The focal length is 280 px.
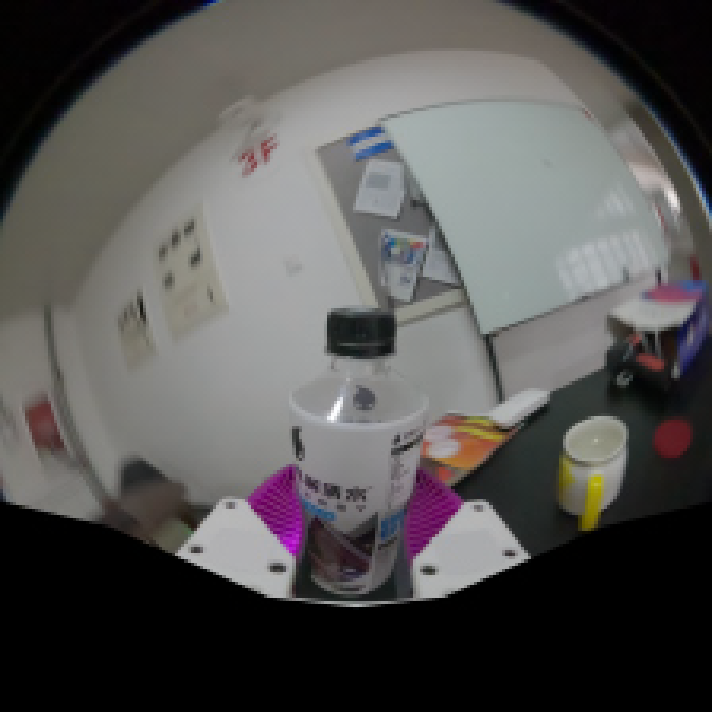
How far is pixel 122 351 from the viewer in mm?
1720

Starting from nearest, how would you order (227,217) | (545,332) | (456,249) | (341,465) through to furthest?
(341,465), (456,249), (545,332), (227,217)

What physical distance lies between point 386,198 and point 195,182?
1260 millimetres

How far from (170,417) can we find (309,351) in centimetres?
131.7

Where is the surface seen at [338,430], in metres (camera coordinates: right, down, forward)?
(-0.006, 0.025, 0.090)

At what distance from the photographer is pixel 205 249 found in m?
1.364

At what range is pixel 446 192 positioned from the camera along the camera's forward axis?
0.746 m

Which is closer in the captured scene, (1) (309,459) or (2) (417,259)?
(1) (309,459)

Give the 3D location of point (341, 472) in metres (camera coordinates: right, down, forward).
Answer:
(-0.005, 0.042, 0.094)

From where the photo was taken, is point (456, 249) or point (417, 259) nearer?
point (456, 249)

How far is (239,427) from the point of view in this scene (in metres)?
1.548

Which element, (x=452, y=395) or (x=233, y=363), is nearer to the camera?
(x=452, y=395)

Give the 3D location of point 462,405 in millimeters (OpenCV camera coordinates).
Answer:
(506, 240, 1249)

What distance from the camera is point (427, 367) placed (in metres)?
1.255

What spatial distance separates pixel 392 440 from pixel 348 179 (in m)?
1.362

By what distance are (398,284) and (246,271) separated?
2.611 feet

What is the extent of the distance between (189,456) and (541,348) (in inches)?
93.58

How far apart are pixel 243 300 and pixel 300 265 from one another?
0.374 m

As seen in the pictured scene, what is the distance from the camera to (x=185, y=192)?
4.355ft

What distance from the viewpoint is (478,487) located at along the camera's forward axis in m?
0.334

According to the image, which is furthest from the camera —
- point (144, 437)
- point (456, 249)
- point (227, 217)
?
point (144, 437)

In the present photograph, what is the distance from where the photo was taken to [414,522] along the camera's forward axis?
0.096m

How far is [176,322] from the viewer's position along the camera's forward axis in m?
1.506
